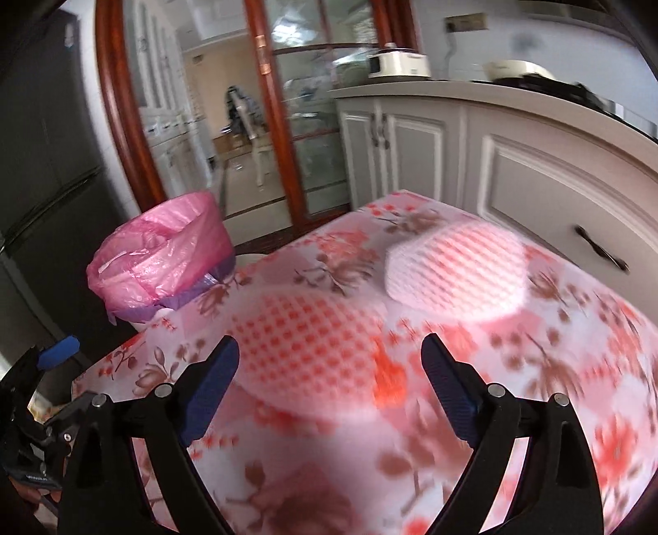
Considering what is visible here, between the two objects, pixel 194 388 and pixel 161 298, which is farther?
pixel 161 298

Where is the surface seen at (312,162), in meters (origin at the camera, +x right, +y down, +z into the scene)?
(-0.105, -0.602, 1.313)

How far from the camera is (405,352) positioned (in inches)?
7.32

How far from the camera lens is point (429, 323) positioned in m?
0.204

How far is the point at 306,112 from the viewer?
1.131 meters

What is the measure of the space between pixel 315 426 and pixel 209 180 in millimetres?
3477

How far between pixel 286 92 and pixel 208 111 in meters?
4.572

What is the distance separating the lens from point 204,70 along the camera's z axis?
3.454m

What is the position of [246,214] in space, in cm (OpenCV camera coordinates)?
(-68.2, -45.7, 191.9)

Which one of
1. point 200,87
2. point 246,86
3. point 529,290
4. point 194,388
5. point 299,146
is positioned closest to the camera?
point 194,388

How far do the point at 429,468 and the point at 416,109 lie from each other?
2.409ft

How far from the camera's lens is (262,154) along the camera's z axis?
2304 mm

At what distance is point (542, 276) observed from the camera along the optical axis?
0.698 feet

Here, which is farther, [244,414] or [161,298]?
[161,298]

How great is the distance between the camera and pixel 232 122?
2127mm

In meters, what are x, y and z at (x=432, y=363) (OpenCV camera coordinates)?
(0.043, 0.040, 0.098)

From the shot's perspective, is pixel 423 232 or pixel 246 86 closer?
pixel 423 232

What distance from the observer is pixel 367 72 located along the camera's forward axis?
3.556 feet

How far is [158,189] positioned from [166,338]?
1163 millimetres

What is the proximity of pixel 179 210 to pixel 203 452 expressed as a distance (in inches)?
15.71

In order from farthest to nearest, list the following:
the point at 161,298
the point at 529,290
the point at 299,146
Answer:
the point at 299,146
the point at 161,298
the point at 529,290

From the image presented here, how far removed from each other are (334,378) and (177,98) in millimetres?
2976

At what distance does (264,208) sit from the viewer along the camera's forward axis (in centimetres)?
195.7
